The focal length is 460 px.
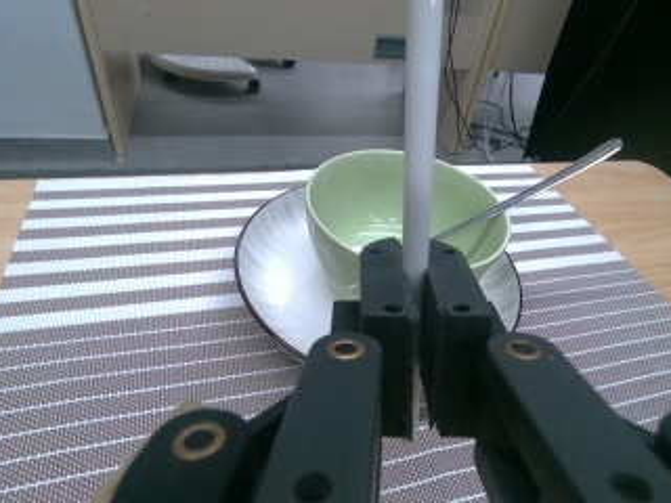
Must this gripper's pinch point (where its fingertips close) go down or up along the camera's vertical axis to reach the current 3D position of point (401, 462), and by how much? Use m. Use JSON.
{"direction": "down", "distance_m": 0.097}

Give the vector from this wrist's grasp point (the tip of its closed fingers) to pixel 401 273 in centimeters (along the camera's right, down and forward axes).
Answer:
(-0.3, -0.3, -2.1)

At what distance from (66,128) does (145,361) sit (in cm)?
132.1

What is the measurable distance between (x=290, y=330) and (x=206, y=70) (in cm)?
170.7

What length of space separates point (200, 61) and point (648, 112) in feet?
4.991

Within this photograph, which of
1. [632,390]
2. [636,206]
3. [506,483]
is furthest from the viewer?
[636,206]

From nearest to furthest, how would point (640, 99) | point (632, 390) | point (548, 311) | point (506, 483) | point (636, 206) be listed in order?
point (506, 483) < point (632, 390) < point (548, 311) < point (636, 206) < point (640, 99)

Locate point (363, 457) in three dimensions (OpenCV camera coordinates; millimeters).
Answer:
(3, 23, 51)

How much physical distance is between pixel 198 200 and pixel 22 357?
0.532 ft

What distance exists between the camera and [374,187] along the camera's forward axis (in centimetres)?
31.3

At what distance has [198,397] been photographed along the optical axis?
9.44 inches

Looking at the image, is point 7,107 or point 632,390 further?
point 7,107

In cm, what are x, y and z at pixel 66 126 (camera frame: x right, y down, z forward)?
(-75.8, -35.2, 132.1)

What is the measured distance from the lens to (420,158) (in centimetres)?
8.7

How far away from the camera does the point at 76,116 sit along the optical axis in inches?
51.47

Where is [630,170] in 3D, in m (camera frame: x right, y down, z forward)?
(0.329, -0.090, 0.486)

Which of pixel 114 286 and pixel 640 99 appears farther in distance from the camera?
pixel 640 99

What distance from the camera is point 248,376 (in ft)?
0.826

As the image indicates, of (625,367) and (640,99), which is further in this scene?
(640,99)

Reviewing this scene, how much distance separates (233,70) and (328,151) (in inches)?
21.65

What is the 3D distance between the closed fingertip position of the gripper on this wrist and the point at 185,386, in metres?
0.174

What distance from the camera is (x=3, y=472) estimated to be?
20.6cm

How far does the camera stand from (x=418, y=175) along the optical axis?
0.088 m

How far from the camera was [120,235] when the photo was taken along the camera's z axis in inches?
12.76

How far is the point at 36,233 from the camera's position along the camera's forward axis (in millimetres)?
318

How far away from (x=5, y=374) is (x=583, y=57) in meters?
1.439

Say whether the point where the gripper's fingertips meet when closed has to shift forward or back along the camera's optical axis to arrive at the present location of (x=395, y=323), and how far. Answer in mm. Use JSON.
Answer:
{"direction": "back", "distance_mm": 36}
